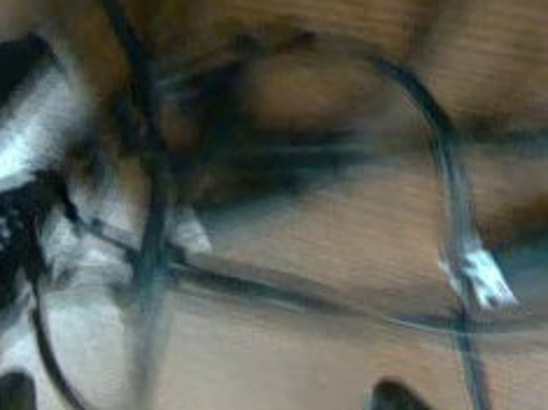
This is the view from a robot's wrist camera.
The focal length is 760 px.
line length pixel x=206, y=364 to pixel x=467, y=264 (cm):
8.8
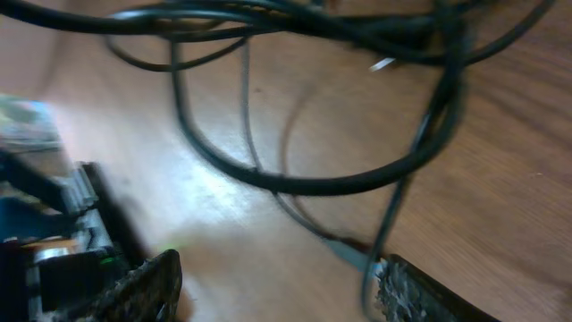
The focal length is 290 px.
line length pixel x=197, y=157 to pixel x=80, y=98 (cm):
35.9
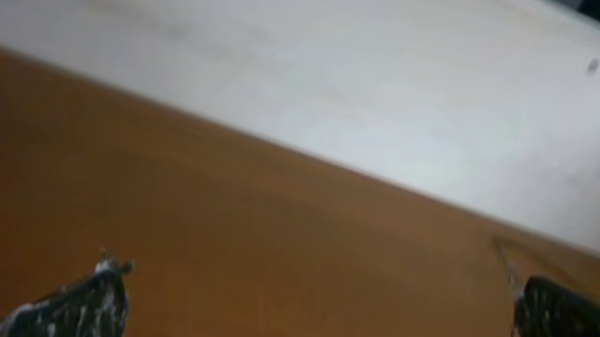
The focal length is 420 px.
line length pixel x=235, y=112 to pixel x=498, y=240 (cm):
52.4
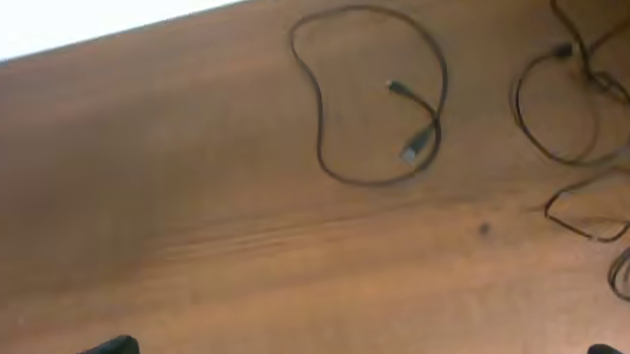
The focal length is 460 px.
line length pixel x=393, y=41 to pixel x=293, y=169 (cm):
24.1
